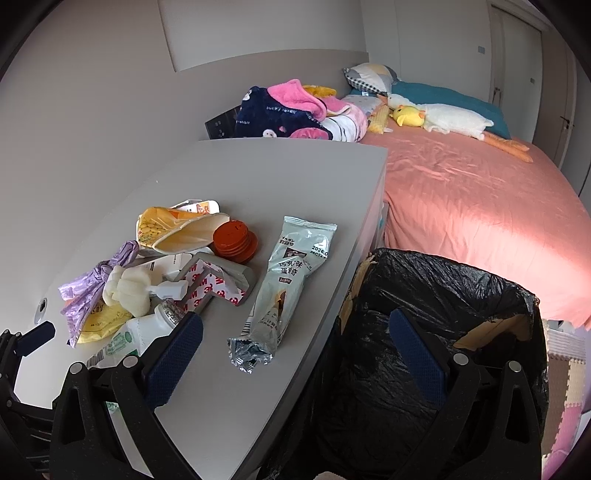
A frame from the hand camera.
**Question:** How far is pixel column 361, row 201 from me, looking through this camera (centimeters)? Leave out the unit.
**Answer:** 26.2

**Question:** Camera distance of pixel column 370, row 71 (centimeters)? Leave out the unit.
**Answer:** 129.7

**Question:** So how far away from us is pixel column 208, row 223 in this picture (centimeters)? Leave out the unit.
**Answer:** 21.7

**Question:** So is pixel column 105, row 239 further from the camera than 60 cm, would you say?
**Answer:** no

